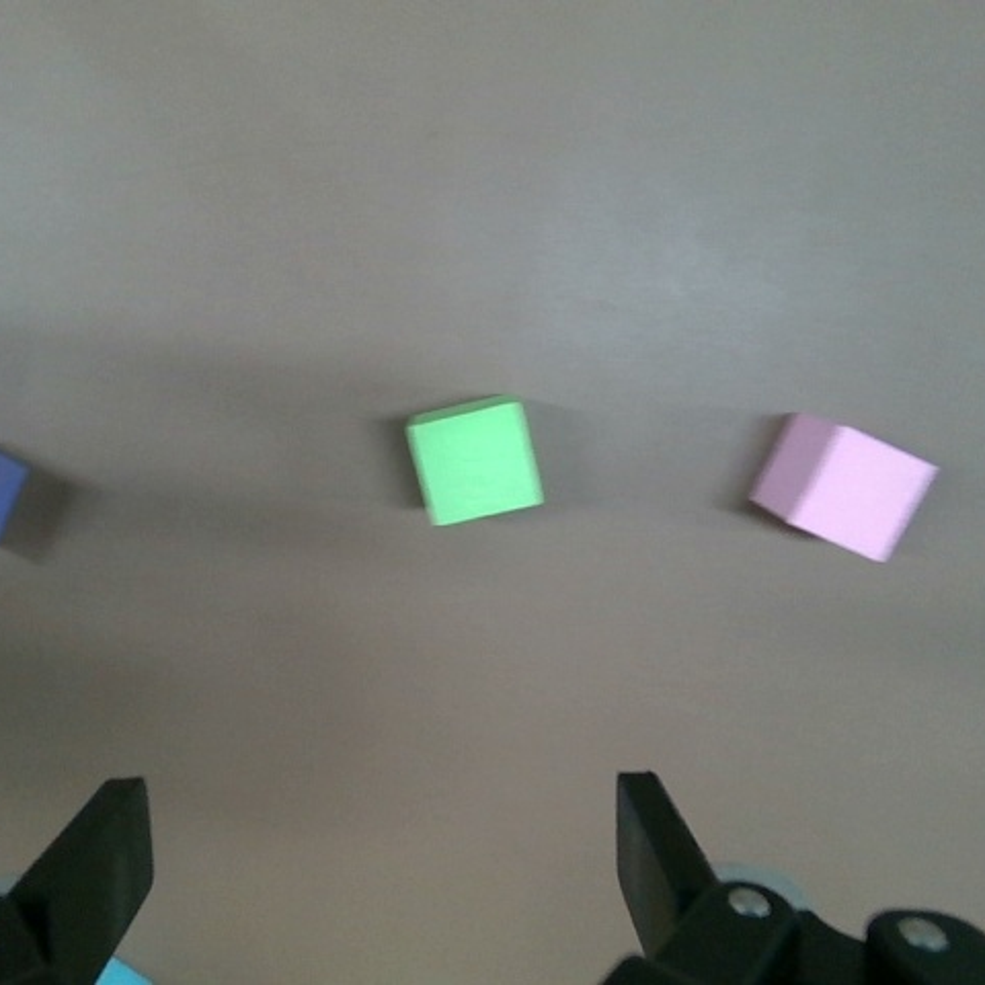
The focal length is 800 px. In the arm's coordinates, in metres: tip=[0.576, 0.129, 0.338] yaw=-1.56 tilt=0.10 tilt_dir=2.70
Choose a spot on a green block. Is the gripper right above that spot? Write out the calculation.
Green block: pixel (470, 450)
Where the gripper would land: (435, 499)
Error right in the picture ~ 0.019 m
Error up in the picture ~ 0.028 m
Picture right, in the arm's axes = (cos(yaw), sin(yaw)) = (cos(-1.56), sin(-1.56)) = (0.011, -1.000)
Picture up, in the arm's axes = (-sin(yaw), cos(yaw)) = (1.000, 0.011)
Move = error right * picture right + error up * picture up = 0.019 * (0.011, -1.000) + 0.028 * (1.000, 0.011) = (0.028, -0.019) m
Goal = tip + move = (0.576, 0.129) + (0.028, -0.019) = (0.604, 0.110) m
Length of the move = sqrt(0.028**2 + (-0.019)**2) = 0.034 m
Lined up (within 0.02 m)? 0.034 >= 0.02, so no
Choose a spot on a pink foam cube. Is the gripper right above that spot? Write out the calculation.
Pink foam cube: pixel (846, 487)
Where the gripper would land: (435, 499)
Error right in the picture ~ 0.225 m
Error up in the picture ~ 0.007 m
Picture right, in the arm's axes = (cos(yaw), sin(yaw)) = (cos(-1.56), sin(-1.56)) = (0.011, -1.000)
Picture up, in the arm's axes = (-sin(yaw), cos(yaw)) = (1.000, 0.011)
Move = error right * picture right + error up * picture up = 0.225 * (0.011, -1.000) + 0.007 * (1.000, 0.011) = (0.009, -0.225) m
Goal = tip + move = (0.576, 0.129) + (0.009, -0.225) = (0.585, -0.096) m
Length of the move = sqrt(0.009**2 + (-0.225)**2) = 0.225 m
Lined up (within 0.02 m)? 0.225 >= 0.02, so no
